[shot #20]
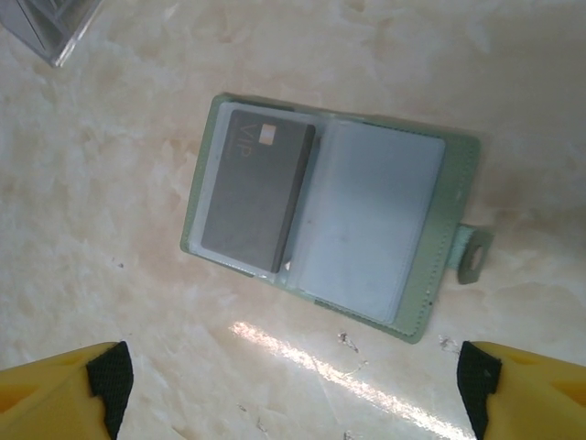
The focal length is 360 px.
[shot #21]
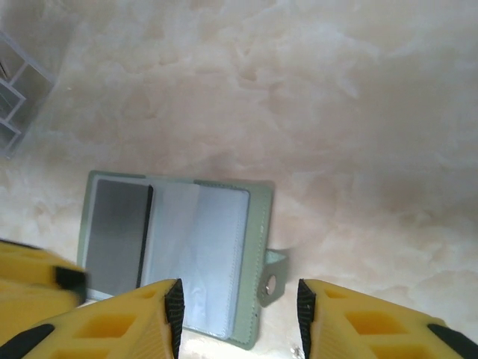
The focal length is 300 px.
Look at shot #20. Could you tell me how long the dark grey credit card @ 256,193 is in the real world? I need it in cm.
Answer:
The length of the dark grey credit card @ 256,193 is about 8.6 centimeters.
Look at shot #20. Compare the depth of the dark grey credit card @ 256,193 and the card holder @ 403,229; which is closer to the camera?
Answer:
Comparing the dark grey credit card @ 256,193 and the card holder @ 403,229, the smaller distance from the camera belongs to the card holder.
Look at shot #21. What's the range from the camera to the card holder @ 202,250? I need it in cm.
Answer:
The card holder @ 202,250 has a depth from the camera of 20.1 centimeters.
